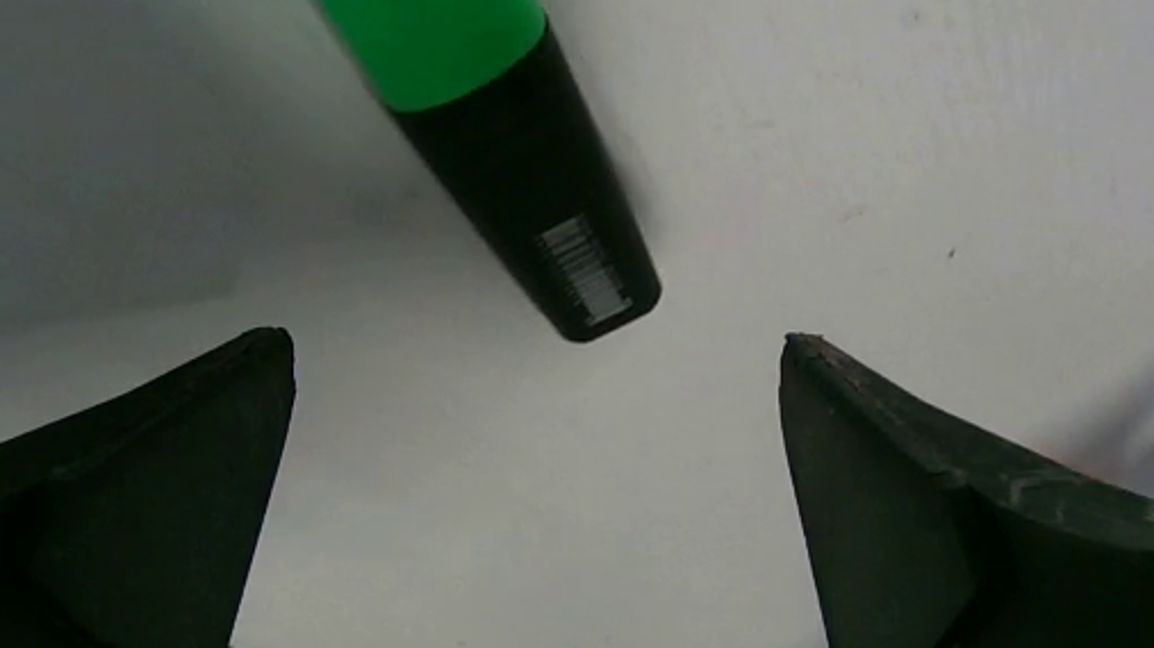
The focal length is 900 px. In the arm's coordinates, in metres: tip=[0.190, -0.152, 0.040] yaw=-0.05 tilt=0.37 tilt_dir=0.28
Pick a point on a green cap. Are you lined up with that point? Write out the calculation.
Green cap: pixel (470, 82)
Where the gripper would land: (496, 268)
Gap right in the image ≈ -0.002 m
Gap up in the image ≈ 0.045 m
Image right, in the arm's axes = (cos(yaw), sin(yaw)) = (cos(-0.05), sin(-0.05)) = (0.999, -0.050)
Image up, in the arm's axes = (-sin(yaw), cos(yaw)) = (0.050, 0.999)
Move = gap right * image right + gap up * image up = -0.002 * (0.999, -0.050) + 0.045 * (0.050, 0.999) = (0.000, 0.045) m
Target = tip + move = (0.190, -0.152) + (0.000, 0.045) = (0.190, -0.107) m
Length of the move = sqrt(0.000^2 + 0.045^2) = 0.045 m
Lined up (within 0.02 m)? 0.045 >= 0.02, so no
